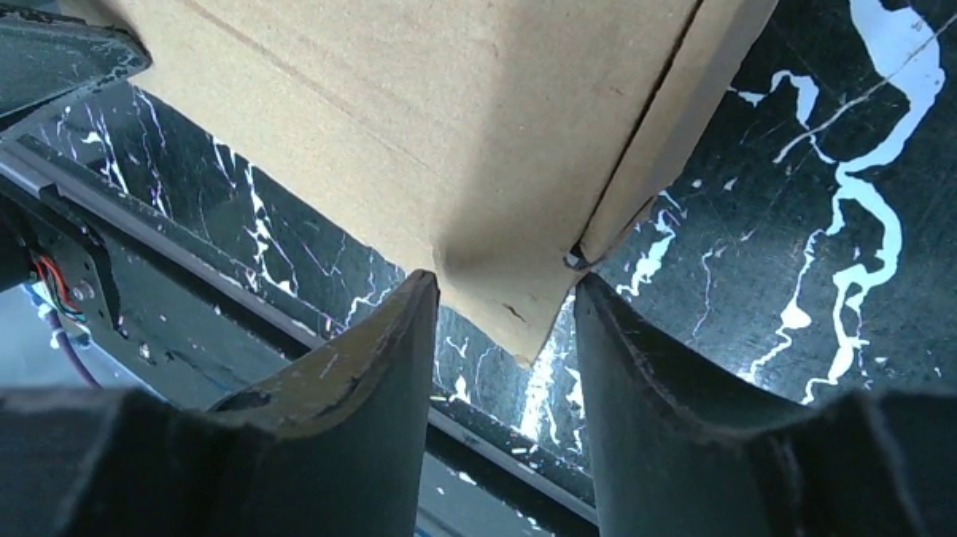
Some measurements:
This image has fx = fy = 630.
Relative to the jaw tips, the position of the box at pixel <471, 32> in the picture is higher.
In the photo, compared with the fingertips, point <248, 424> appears lower.
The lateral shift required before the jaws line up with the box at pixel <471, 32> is 0.006m to the left.
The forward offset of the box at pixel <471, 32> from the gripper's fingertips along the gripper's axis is 0.015m.
